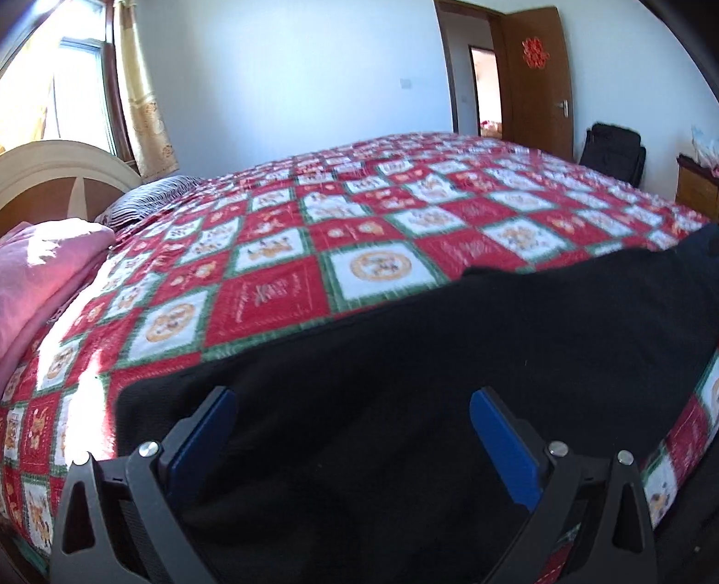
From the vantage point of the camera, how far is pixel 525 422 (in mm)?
73

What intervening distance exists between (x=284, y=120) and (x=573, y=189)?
2.150 metres

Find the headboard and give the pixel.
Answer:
[53,174]

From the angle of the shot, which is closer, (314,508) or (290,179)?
(314,508)

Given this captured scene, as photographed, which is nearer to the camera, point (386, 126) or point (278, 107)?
point (278, 107)

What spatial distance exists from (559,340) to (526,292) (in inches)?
1.54

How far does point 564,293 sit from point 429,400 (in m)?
0.127

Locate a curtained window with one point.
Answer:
(80, 87)

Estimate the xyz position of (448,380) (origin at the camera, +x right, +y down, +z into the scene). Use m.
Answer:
(0.045, 0.044, 0.132)

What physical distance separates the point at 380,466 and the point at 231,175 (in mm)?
1337

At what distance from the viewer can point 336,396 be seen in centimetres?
12.7

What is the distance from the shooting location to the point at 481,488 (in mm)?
89

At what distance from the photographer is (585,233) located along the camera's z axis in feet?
0.852

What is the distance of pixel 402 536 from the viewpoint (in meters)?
0.078

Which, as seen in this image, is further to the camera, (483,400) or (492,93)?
(492,93)

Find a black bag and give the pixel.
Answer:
(613, 150)

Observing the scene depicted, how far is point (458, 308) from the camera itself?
159 millimetres

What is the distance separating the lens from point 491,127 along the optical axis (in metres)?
3.678

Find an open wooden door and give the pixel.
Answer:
[539, 72]

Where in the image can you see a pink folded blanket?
(42, 275)

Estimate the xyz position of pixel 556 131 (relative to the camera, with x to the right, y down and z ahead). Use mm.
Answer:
(1812, -1514, 1803)

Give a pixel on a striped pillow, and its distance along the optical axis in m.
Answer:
(148, 197), 0.868 m

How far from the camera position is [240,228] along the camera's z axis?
0.400 m
